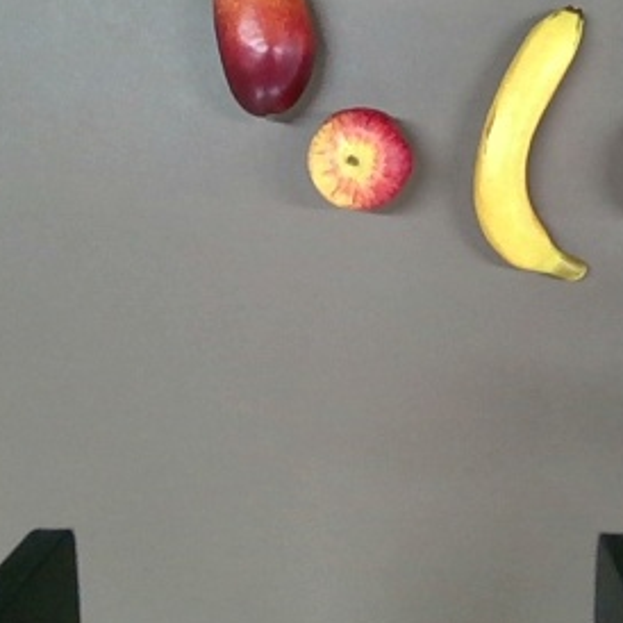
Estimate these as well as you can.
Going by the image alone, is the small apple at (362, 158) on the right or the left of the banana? left
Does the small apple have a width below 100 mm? yes
